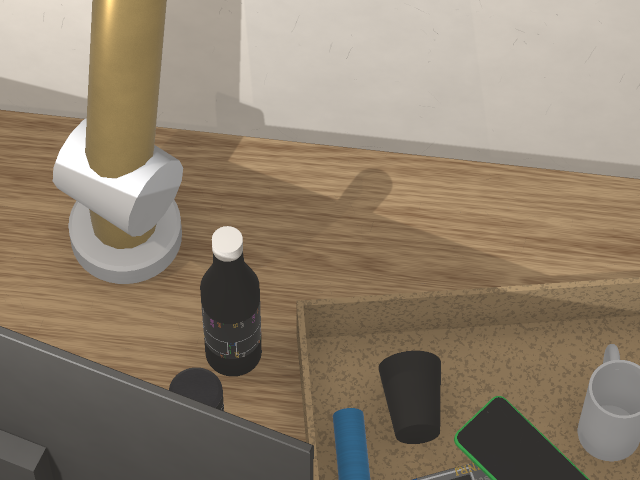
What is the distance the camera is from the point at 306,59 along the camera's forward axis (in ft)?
7.652

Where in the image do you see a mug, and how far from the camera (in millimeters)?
[616, 399], 2194 millimeters

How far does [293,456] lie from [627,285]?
64.1 cm

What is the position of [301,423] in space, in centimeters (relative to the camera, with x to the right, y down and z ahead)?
(-1.9, 19.1, 220.2)

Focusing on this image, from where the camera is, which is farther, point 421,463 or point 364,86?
point 364,86

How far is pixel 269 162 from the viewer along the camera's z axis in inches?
93.23

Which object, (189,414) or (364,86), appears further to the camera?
(364,86)

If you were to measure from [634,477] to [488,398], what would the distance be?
17.2 centimetres

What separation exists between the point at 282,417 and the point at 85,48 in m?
0.485

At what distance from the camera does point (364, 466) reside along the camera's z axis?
2143 mm

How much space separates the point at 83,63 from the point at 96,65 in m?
0.347

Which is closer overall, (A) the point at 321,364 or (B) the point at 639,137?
(A) the point at 321,364

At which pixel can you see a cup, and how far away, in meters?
[413,395], 2.150 meters

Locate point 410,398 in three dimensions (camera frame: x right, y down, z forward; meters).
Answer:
(0.092, 0.161, 2.149)

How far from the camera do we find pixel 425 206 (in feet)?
7.677

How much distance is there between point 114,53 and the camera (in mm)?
2022

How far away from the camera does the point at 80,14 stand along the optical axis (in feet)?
7.588

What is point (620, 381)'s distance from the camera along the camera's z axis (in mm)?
2160

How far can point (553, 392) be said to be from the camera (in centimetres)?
221.9
